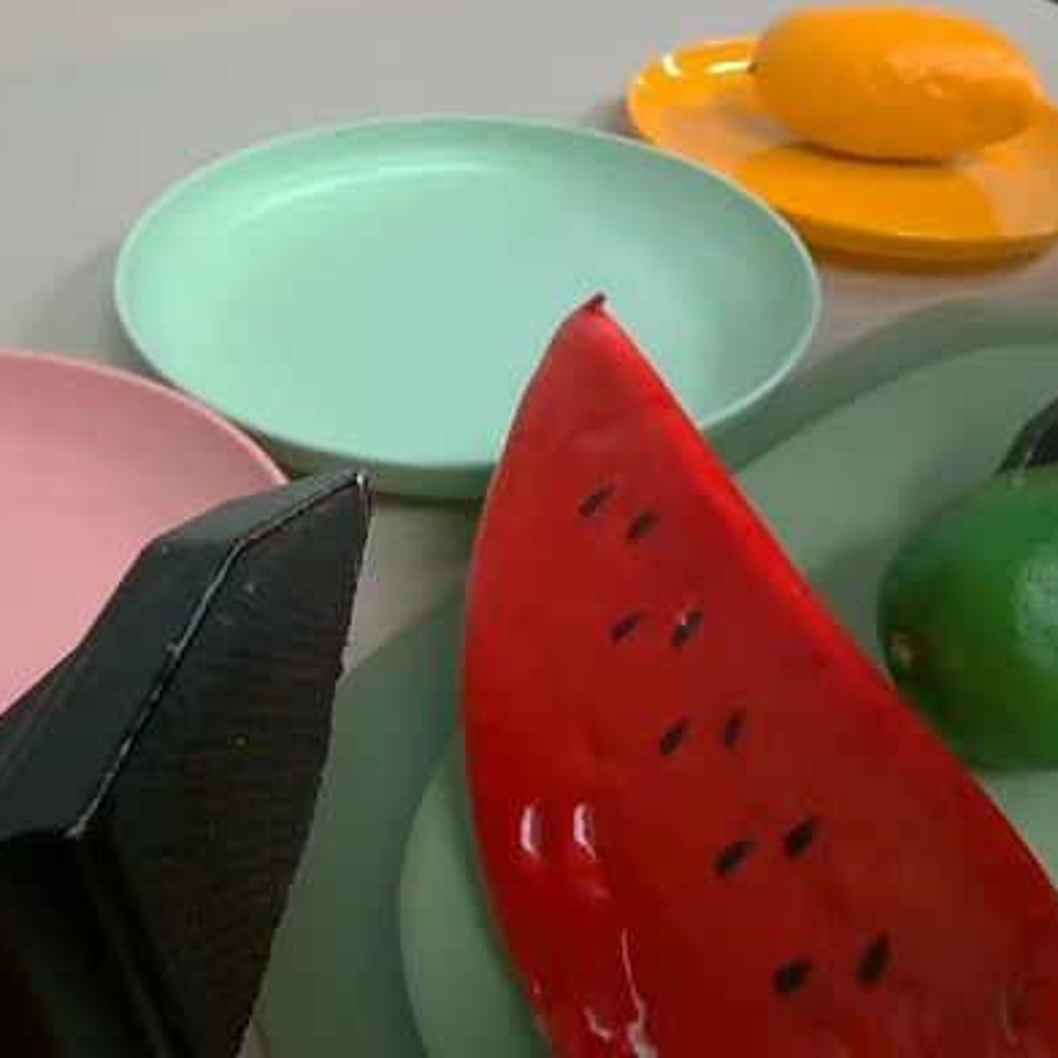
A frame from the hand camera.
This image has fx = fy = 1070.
The overall length of the yellow fruit at (x=883, y=82) works out to 10.9 centimeters.
The yellow fruit at (x=883, y=82) has a width of 5.7 centimeters.
The yellow plate lies at roughly 40.7 centimeters from the camera.
The photo places the watermelon slice at a depth of 11.7 centimeters.
